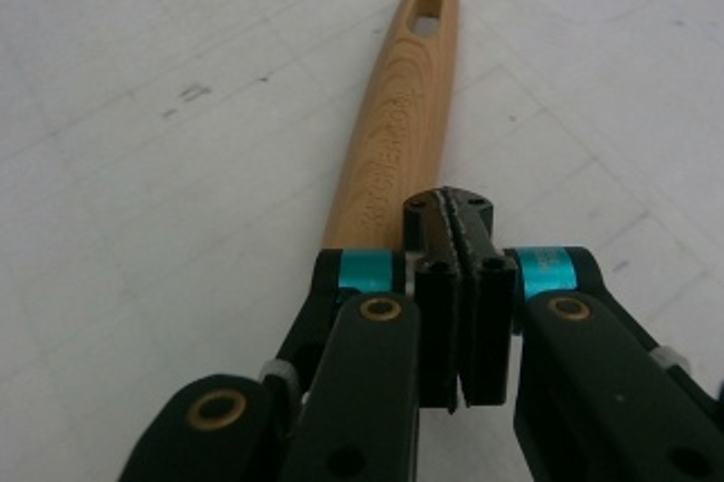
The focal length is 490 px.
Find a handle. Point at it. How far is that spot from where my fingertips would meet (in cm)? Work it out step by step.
Where the fingertips would meet: at (430, 240), depth ≈ 11.2 cm
Handle: at (393, 131), depth ≈ 10.9 cm
Forward = object depth - fingertip depth = 10.9 - 11.2 = -0.3 cm
Right of the fingertips ≈ -0.8 cm
Down from the fingertips ≈ -2.5 cm
Distance = √(forward² + right² + down²) = √((-0.3)² + (-0.8)² + (-2.5)²) = 2.6 cm
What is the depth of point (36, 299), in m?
0.122
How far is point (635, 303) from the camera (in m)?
0.118
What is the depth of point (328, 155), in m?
0.136
